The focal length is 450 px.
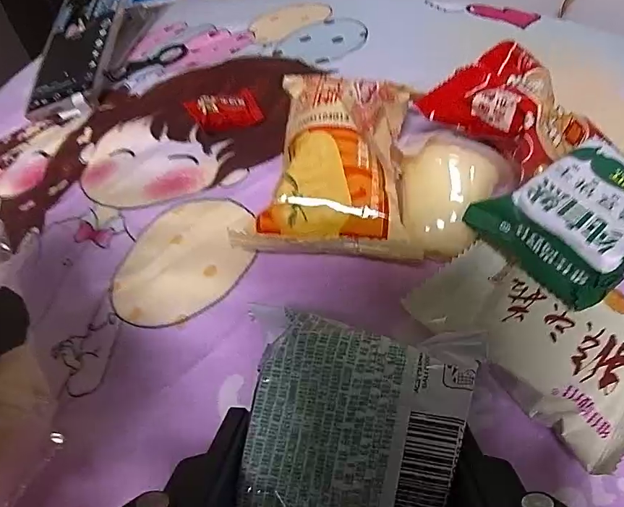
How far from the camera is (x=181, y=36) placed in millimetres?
321

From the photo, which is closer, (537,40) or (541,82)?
(541,82)

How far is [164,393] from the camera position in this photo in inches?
5.89

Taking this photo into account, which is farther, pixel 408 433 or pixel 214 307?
pixel 214 307

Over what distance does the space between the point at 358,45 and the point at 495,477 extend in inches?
10.10

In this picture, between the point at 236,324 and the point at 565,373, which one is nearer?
the point at 565,373

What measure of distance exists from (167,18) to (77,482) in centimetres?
38.1

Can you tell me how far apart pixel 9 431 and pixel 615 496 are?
18.7 cm

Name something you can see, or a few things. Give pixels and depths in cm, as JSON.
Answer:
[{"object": "green-grey printed snack packet", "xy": [352, 434], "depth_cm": 9.2}]

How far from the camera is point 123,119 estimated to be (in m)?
0.252

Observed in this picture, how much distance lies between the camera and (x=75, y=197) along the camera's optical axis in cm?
21.8

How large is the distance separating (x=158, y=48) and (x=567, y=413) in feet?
1.178

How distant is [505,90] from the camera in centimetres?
15.5

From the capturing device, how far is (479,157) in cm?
14.4

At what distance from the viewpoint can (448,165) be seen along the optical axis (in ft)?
0.475

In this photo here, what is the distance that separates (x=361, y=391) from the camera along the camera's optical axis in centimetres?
9.6

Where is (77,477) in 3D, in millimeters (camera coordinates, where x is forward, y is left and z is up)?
(135, 91, -81)

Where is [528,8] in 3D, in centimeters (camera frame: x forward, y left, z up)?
(30.6, -17.9, 21.6)
